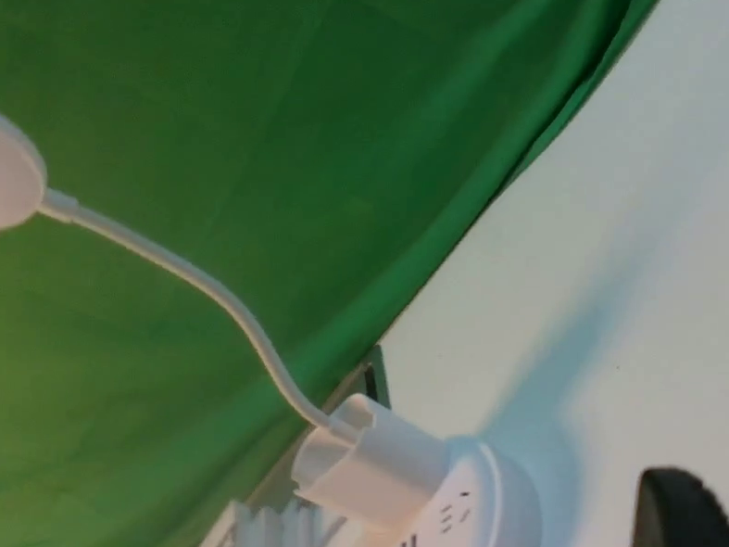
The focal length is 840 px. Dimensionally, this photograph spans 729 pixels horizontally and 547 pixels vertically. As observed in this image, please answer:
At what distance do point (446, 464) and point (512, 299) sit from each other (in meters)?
0.143

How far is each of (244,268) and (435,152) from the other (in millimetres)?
175

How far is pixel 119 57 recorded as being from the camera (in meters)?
0.596

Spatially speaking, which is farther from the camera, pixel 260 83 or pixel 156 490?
pixel 156 490

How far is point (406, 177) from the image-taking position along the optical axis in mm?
639

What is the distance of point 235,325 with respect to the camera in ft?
2.267

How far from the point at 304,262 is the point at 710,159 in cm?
32.5

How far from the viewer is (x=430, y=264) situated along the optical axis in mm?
665

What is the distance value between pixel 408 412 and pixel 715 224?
10.16 inches

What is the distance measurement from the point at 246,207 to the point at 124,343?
15.8cm

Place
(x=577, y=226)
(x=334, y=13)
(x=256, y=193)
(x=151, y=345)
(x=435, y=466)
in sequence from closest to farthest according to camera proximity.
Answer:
(x=435, y=466)
(x=577, y=226)
(x=334, y=13)
(x=256, y=193)
(x=151, y=345)

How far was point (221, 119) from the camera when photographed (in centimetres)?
61.9

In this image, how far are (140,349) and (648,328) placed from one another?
43.5 centimetres

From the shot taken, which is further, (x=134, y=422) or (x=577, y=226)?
(x=134, y=422)

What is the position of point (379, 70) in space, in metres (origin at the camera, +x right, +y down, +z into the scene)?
(0.011, -0.145, 0.610)

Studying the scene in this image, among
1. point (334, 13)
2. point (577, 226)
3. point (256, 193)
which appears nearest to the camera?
point (577, 226)

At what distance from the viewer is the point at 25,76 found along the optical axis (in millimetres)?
597

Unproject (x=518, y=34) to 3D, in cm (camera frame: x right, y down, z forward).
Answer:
(11.0, -17.1, 60.2)

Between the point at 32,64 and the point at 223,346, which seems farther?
the point at 223,346

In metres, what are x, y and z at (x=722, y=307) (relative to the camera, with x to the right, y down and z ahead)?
(0.163, 0.015, 0.373)

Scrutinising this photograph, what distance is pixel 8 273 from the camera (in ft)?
2.188

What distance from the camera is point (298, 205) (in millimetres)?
647

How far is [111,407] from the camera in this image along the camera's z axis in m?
0.719
